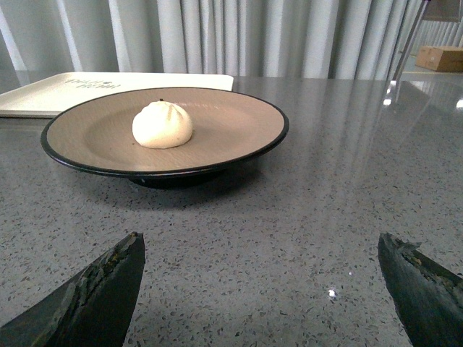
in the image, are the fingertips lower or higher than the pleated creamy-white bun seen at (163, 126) Lower.
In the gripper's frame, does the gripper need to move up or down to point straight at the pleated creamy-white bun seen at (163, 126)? Down.
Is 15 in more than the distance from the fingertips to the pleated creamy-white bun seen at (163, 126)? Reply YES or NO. YES.
